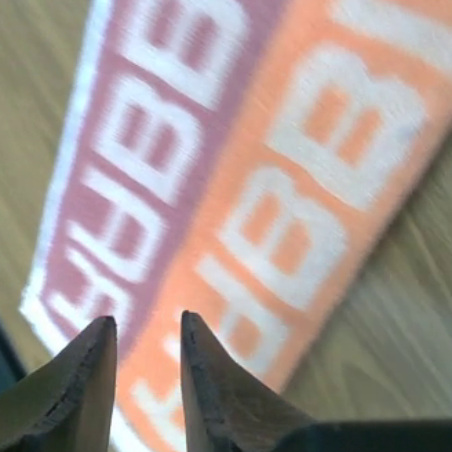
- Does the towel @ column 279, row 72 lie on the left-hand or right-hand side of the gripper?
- Right
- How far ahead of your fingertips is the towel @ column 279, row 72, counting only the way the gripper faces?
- About 0.062 m
